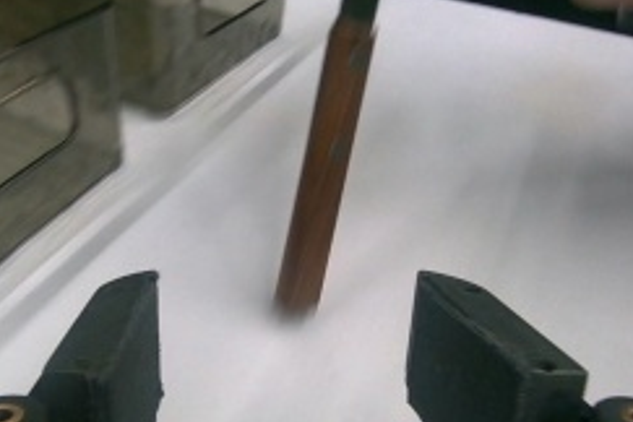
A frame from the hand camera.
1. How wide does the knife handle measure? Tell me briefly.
14 millimetres
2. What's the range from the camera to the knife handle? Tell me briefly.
Close to 178 millimetres.
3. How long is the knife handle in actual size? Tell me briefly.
About 103 millimetres.
